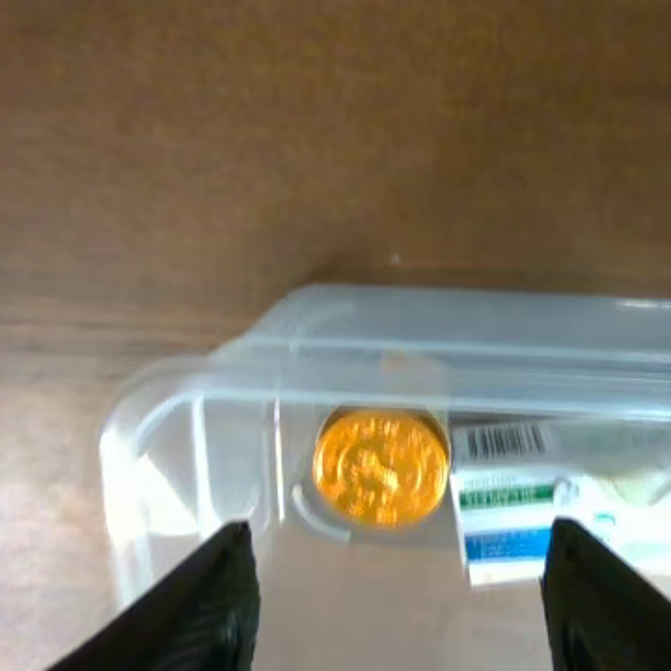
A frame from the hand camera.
[request] To get my fingers lined up with the container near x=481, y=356, which way and how far do I move sideways?
Options: 2.8 centimetres to the right | 2.8 centimetres to the left
[reply] 2.8 centimetres to the right
[request] What forward distance along the gripper's pointing direction separates the fingertips from the container?
Options: 12.3 centimetres | 6.5 centimetres
[reply] 12.3 centimetres
